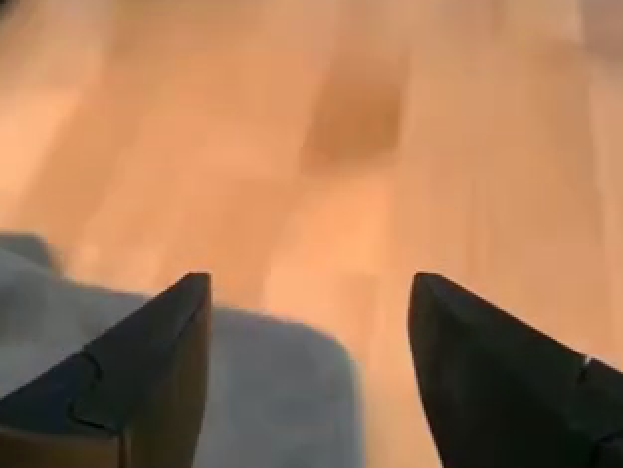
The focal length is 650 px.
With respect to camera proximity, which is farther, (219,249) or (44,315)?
(219,249)

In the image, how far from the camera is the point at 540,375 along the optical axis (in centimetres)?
7.5

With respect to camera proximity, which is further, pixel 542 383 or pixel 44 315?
pixel 44 315

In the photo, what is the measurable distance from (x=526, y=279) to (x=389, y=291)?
57mm

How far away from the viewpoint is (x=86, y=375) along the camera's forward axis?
0.069 metres

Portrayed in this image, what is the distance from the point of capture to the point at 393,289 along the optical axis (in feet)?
0.918

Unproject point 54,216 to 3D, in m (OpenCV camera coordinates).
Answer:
(-0.129, -0.009, 0.313)

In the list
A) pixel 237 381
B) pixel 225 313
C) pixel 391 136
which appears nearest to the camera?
pixel 237 381

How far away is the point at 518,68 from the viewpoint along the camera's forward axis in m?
0.364

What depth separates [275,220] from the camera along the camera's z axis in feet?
1.002

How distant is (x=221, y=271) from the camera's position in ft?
0.947

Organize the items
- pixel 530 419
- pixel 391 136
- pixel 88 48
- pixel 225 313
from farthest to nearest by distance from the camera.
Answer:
1. pixel 88 48
2. pixel 391 136
3. pixel 225 313
4. pixel 530 419

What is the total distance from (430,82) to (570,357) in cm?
30.1

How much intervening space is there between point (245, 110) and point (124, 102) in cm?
7.3

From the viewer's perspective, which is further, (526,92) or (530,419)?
(526,92)

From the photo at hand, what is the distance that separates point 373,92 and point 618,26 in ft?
0.490

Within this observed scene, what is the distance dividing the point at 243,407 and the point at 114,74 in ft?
0.824

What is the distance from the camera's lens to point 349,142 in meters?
0.335

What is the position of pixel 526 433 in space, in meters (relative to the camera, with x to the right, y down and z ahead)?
(0.022, 0.020, 0.070)

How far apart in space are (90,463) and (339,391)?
0.544 feet

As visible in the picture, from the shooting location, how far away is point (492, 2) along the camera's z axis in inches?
15.82

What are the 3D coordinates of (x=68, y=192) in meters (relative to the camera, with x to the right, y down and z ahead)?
(-0.126, -0.022, 0.322)

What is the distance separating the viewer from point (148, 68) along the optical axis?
15.01 inches
